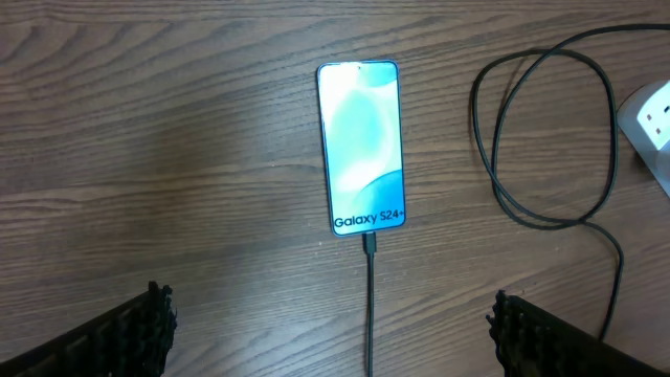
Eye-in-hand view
Measured sideways from the fingers, the position of the white adapter is 335 millimetres to the right.
In the pointing direction, the distance still to close between the jaws and the white adapter is 295 millimetres.
